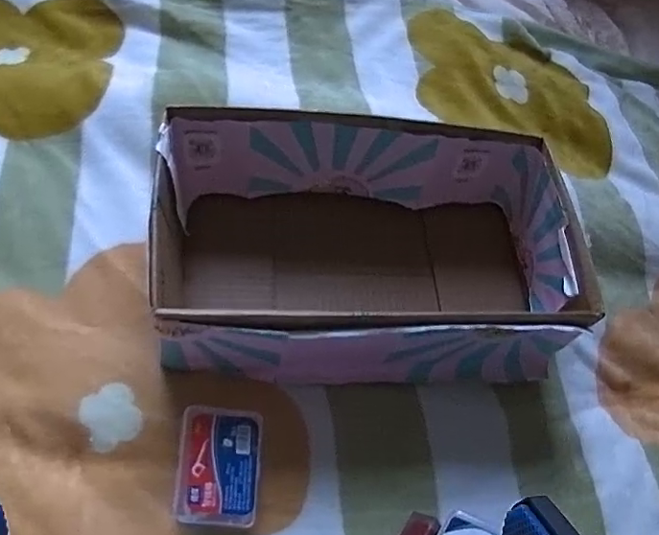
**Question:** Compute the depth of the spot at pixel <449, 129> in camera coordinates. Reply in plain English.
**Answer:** The camera sees the spot at pixel <449, 129> at a depth of 18.3 inches.

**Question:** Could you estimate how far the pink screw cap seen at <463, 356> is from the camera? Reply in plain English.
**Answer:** I can't find the pink screw cap in this picture.

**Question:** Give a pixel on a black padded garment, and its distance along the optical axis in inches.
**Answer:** I don't see the black padded garment anywhere in the frame.

